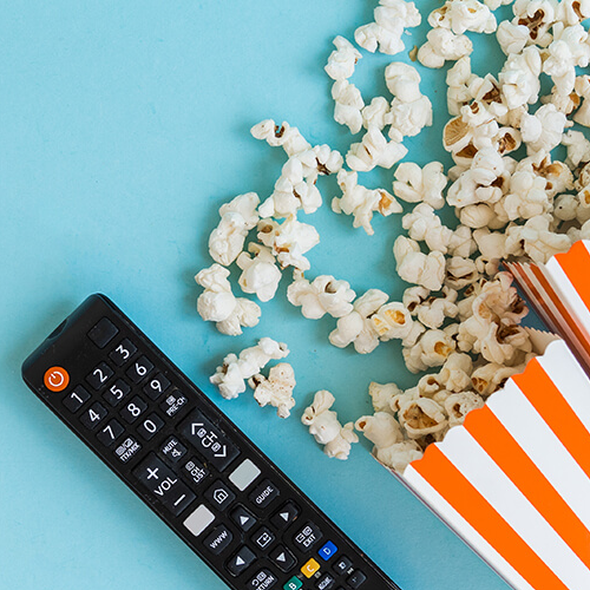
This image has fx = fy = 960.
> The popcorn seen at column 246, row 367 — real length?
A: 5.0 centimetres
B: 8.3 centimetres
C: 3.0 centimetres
C
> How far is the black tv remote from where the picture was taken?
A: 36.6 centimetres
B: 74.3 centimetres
A
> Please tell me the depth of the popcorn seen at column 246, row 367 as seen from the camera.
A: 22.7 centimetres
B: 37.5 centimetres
B
